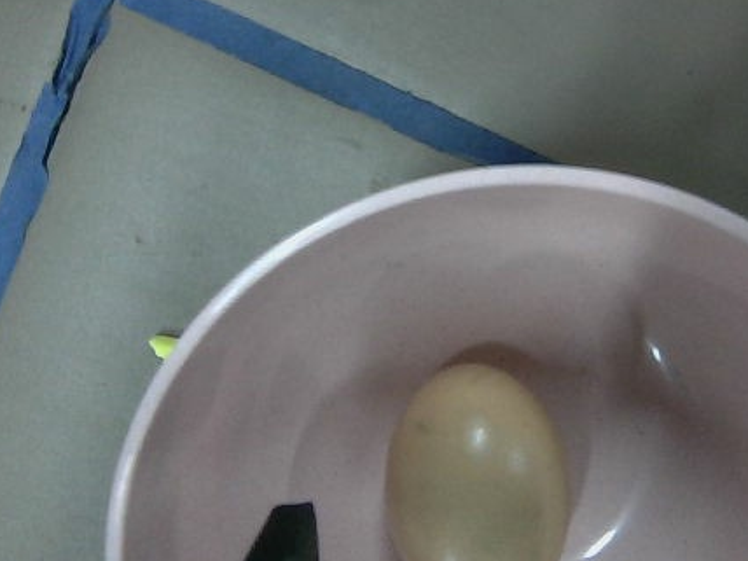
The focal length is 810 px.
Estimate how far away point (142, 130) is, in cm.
20.3
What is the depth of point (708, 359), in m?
0.184
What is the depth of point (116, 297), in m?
0.208
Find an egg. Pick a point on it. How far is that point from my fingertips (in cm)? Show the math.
Where the fingertips would meet: at (558, 522), depth ~ 16.0 cm
Egg: at (477, 477), depth ~ 17.9 cm
Forward = object depth - fingertip depth = 17.9 - 16.0 = 1.9 cm
Right of the fingertips ~ -1.6 cm
Down from the fingertips ~ -0.3 cm
Total distance = sqrt(forward**2 + right**2 + down**2) = sqrt(1.9**2 + (-1.6)**2 + (-0.3)**2) = 2.5 cm
